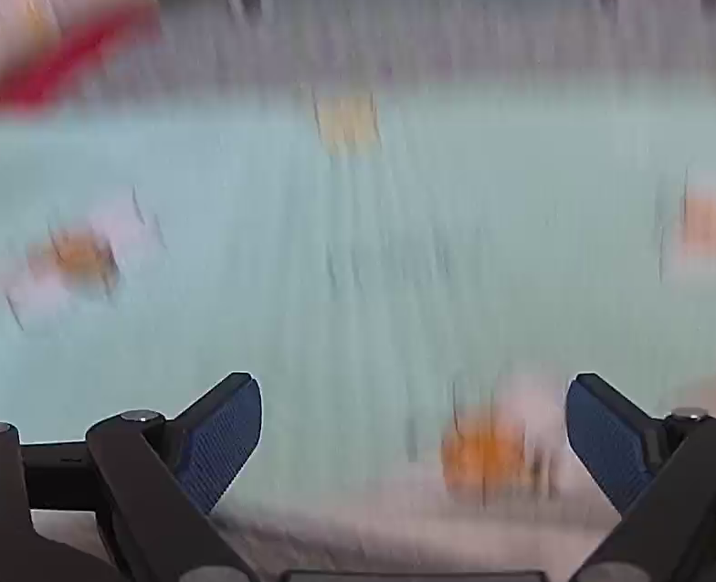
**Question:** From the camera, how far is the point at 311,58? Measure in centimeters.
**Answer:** 78.6

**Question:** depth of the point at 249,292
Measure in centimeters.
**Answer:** 42.9

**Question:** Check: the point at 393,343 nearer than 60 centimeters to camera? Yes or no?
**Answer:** Yes

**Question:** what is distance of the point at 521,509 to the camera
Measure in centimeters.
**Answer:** 28.2

